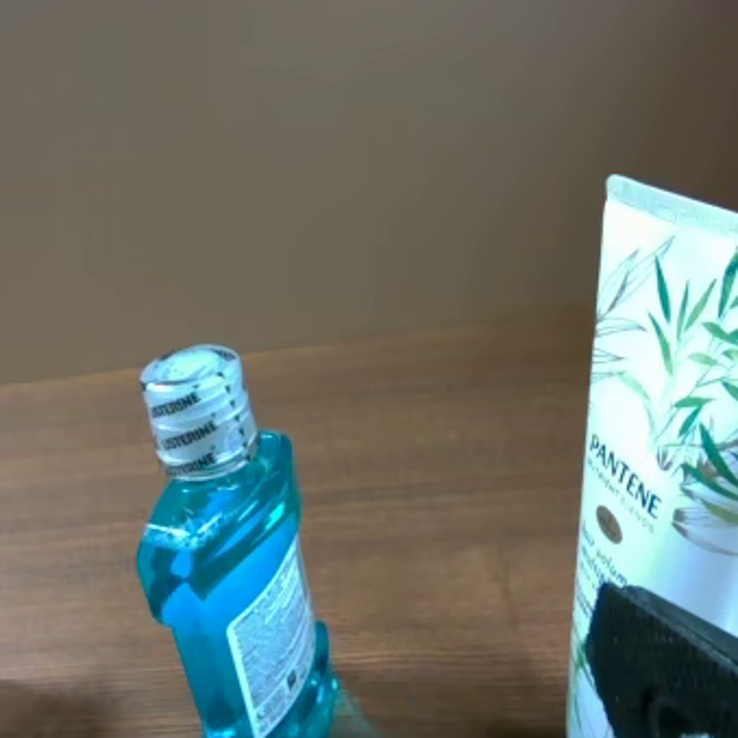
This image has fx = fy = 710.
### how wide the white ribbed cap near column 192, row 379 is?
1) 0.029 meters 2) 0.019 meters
1) 0.029 meters

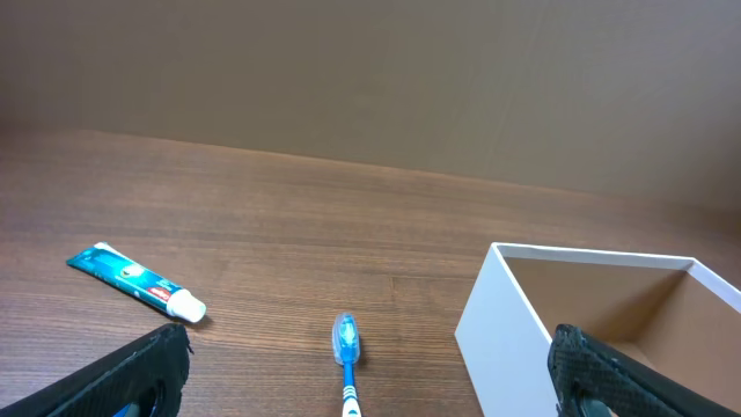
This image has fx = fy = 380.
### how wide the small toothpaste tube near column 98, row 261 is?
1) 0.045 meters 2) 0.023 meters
2) 0.023 meters

